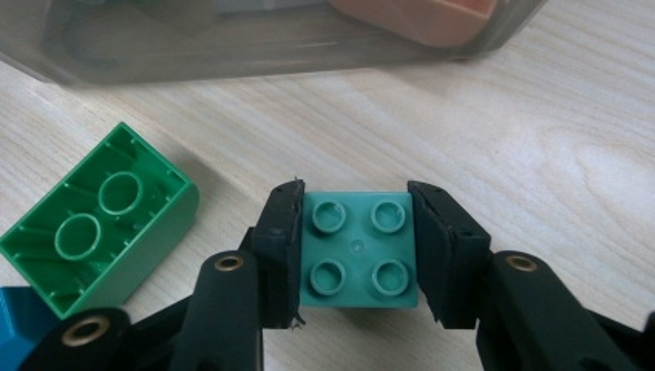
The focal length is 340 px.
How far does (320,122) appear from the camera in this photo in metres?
0.12

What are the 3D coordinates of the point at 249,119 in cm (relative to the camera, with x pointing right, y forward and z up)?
(-2.9, 12.7, 2.5)

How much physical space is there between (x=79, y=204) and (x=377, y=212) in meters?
0.09

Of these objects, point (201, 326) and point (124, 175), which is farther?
point (124, 175)

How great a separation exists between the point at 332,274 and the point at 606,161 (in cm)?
10.5

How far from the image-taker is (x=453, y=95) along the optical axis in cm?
12.6

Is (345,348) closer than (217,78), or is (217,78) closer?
(345,348)

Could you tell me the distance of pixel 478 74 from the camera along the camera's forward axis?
128 mm

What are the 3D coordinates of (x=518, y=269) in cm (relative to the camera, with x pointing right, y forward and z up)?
(3.7, 6.4, -1.6)

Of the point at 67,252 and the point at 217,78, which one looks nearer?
the point at 67,252

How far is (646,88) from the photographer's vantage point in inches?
4.83

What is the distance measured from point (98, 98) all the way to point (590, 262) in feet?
0.62

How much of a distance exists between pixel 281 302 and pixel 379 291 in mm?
25

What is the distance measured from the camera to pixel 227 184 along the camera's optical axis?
0.12 m

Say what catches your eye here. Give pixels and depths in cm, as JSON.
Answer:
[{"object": "teal square brick", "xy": [356, 249], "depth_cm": 8.7}, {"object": "green brick", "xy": [96, 221], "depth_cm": 9.4}]

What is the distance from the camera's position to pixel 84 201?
0.329 feet

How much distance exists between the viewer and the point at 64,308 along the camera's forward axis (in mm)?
88

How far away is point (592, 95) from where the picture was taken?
0.404 ft
